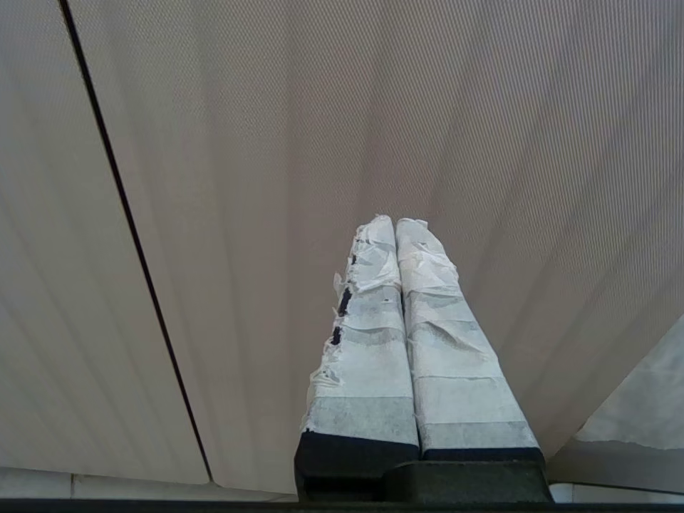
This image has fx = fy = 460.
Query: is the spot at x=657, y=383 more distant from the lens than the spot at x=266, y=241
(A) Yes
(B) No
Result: A
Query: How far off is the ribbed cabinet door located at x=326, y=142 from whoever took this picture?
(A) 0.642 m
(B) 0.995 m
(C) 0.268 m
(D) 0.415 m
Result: C
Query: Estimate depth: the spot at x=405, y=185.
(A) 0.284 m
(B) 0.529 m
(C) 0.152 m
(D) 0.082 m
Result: A
